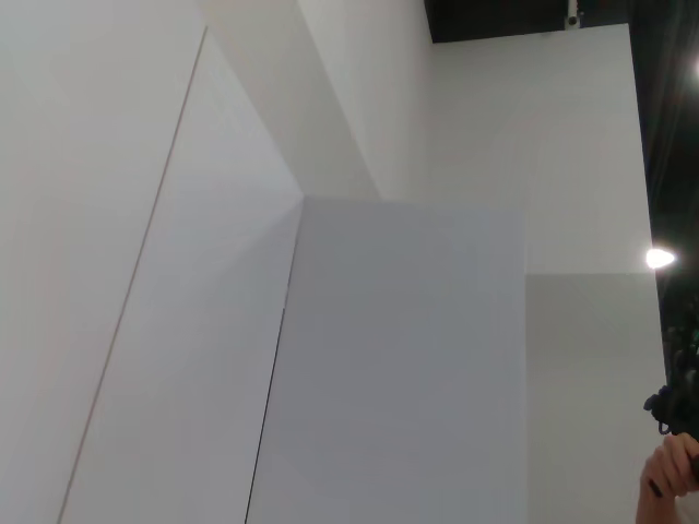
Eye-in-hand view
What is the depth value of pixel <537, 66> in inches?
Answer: 99.8 in
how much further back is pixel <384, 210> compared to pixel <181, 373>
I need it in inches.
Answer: 15.8 in
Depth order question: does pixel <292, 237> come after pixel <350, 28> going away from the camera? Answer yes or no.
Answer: no
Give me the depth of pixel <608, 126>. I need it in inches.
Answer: 91.1 in
